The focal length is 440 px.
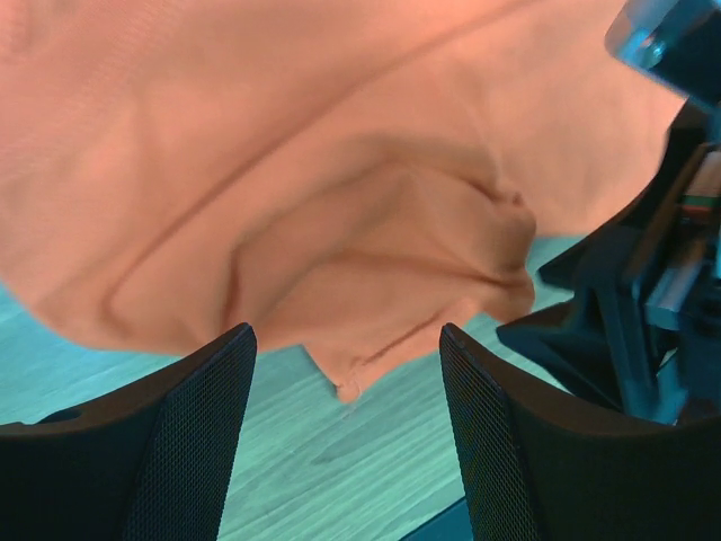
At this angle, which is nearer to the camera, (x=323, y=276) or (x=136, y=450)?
(x=136, y=450)

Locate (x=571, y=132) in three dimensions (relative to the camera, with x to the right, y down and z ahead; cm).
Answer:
(11.1, -7.7, 23.4)

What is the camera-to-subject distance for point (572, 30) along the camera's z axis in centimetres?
21.0

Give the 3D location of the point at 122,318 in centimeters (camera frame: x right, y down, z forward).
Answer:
(-9.8, 1.7, 17.8)

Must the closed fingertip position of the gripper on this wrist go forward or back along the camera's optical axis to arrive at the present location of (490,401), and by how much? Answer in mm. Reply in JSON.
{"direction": "back", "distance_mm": 60}

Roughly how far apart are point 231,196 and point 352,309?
0.265ft

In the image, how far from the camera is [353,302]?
8.62 inches

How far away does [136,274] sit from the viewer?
6.85 inches

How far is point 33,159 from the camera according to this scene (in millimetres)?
147

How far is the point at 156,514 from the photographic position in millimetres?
79

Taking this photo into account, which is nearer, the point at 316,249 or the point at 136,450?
the point at 136,450

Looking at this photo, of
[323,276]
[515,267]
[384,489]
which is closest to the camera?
[323,276]

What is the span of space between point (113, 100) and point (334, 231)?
3.80 inches

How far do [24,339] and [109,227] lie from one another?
0.181 feet

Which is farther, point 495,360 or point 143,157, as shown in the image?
point 143,157

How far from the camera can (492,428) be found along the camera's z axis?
0.287 feet

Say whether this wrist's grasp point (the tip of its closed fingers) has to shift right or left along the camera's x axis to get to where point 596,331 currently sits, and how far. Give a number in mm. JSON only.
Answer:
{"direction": "right", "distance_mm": 82}

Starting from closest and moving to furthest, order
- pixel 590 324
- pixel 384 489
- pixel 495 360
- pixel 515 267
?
pixel 495 360 < pixel 590 324 < pixel 515 267 < pixel 384 489

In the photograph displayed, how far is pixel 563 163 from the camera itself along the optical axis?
0.24 metres

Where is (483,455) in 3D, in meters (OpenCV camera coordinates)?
(0.026, 0.039, 0.095)

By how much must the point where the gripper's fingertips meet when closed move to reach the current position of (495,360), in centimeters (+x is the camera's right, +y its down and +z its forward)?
(3.8, 0.1, -4.3)

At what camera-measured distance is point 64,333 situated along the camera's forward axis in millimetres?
171

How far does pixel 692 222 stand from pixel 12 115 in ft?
0.68

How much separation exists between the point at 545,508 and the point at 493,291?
0.19 meters

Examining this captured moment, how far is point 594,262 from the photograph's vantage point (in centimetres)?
11.6

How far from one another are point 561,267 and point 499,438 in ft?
0.54

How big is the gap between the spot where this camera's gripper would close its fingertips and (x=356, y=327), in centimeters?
7.7
